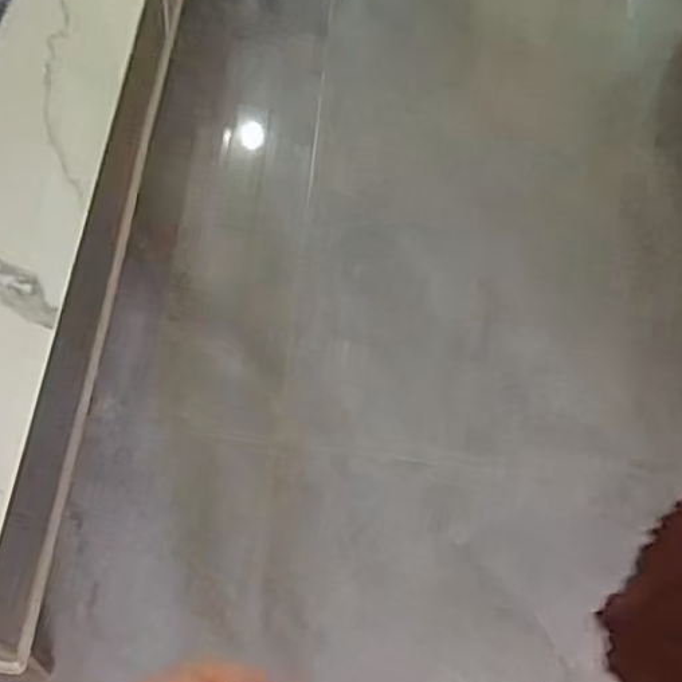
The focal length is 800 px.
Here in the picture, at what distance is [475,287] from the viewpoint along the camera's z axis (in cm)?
172.3

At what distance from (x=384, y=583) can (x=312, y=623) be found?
6.06 inches

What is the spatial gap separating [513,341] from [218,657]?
2.793 feet

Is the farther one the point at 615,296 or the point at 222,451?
the point at 615,296

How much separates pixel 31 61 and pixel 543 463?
118.3 cm

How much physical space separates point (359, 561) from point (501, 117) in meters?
1.281

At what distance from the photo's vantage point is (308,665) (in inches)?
52.61

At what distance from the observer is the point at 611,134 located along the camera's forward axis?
2.161 metres

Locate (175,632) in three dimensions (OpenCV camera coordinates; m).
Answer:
(-0.271, 0.479, 1.282)

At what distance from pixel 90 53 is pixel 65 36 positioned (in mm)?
66

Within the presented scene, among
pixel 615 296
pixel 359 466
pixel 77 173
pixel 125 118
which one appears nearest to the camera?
pixel 77 173

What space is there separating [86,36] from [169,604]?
999mm

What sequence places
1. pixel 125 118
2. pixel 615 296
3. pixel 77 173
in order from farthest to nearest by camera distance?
pixel 615 296
pixel 125 118
pixel 77 173

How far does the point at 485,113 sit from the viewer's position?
218.0 centimetres

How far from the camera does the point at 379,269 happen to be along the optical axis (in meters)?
1.731

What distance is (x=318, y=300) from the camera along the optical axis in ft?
5.509

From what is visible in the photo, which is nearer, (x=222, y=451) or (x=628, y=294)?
(x=222, y=451)

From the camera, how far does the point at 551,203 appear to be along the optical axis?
1.745 meters

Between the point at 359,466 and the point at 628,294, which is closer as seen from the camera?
the point at 359,466

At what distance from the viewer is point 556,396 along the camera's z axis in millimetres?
1636

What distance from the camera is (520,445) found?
158.5cm

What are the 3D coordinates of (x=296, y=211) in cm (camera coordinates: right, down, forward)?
(-9.7, -27.4, 171.6)

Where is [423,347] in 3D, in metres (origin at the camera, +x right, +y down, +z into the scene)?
(0.166, 0.014, 1.674)
